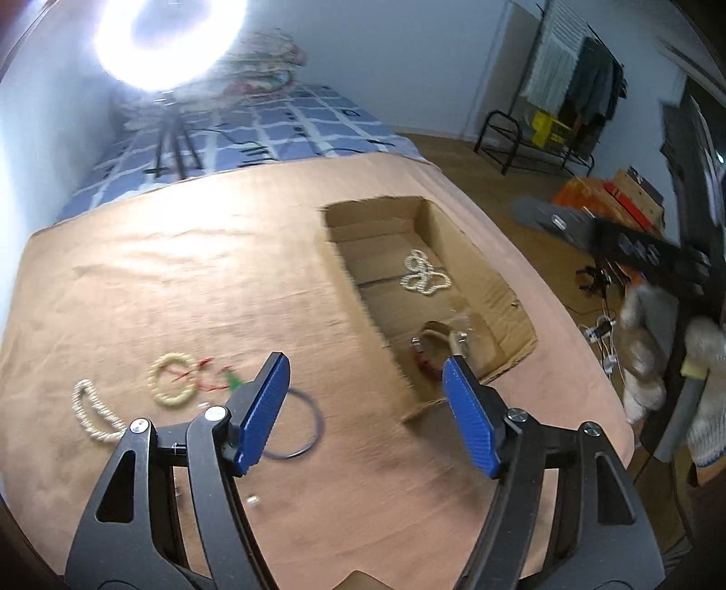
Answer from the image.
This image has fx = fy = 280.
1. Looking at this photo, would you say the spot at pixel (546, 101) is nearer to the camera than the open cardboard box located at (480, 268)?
nope
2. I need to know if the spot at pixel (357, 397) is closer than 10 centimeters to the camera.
nope
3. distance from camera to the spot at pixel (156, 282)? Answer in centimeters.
approx. 29.3 centimeters
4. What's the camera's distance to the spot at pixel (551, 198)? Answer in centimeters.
approx. 158.4 centimeters
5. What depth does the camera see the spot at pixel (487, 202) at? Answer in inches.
approx. 51.0 inches
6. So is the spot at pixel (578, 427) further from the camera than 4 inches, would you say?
yep
